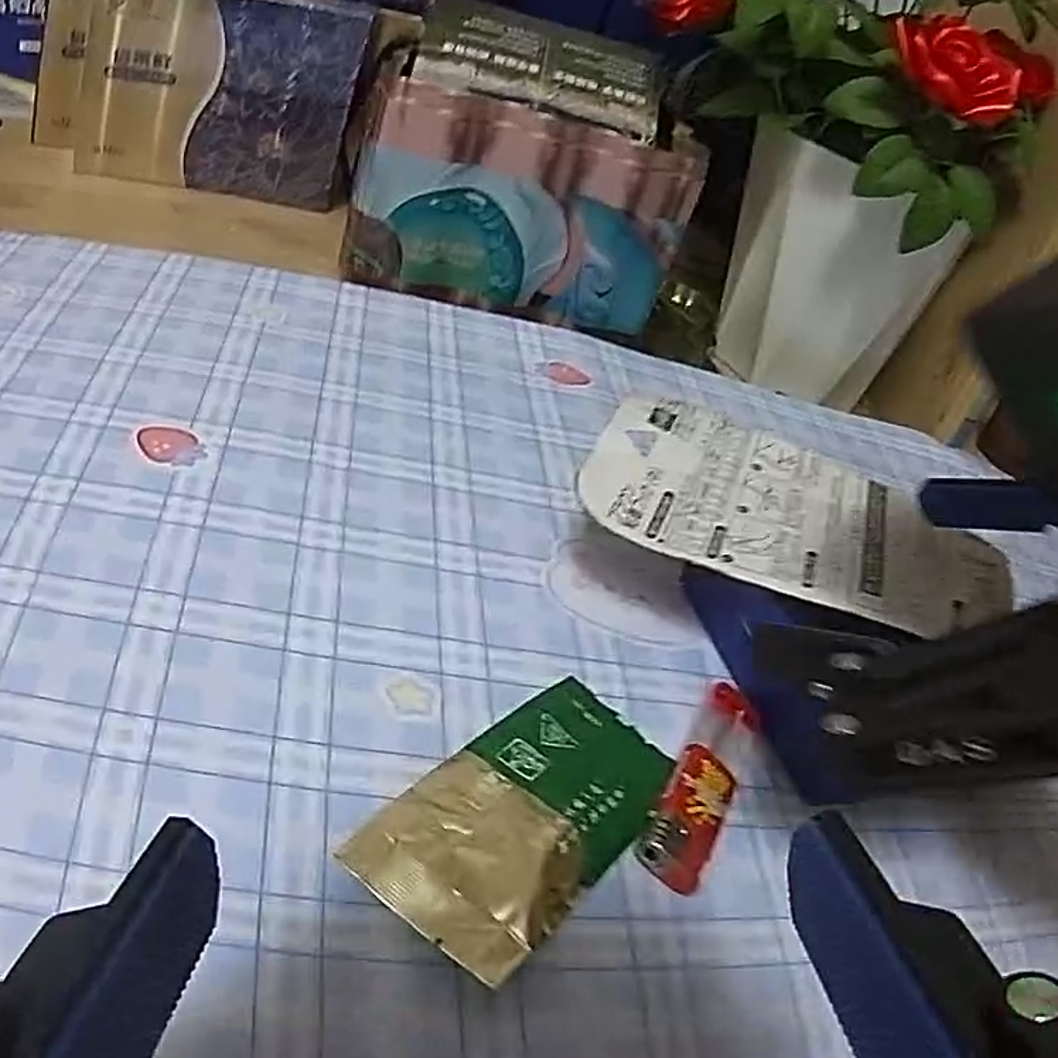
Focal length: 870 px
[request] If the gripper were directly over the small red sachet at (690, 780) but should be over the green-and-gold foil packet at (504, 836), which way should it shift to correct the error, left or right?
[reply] Left.
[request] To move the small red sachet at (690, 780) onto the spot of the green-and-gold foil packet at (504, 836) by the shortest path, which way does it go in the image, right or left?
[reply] Left.
